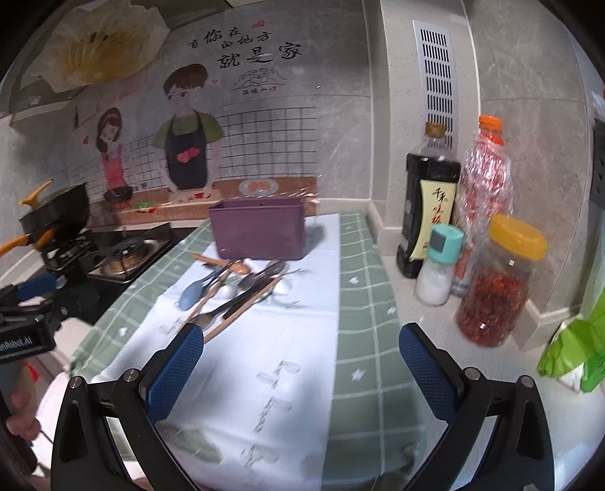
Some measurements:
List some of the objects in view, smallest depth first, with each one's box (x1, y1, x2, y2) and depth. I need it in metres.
- green white tablecloth: [71, 212, 425, 491]; 0.145 m
- plastic bottle with orange cap: [452, 115, 513, 296]; 0.237 m
- dark soy sauce bottle: [397, 122, 461, 278]; 0.292 m
- salt shaker: [415, 224, 464, 306]; 0.305 m
- metal spoon: [189, 278, 273, 330]; 0.309 m
- blue spoon: [178, 262, 233, 311]; 0.348 m
- purple plastic box: [209, 197, 306, 260]; 0.423 m
- metal spoon: [237, 259, 286, 290]; 0.425 m
- wooden spoon: [192, 253, 251, 275]; 0.426 m

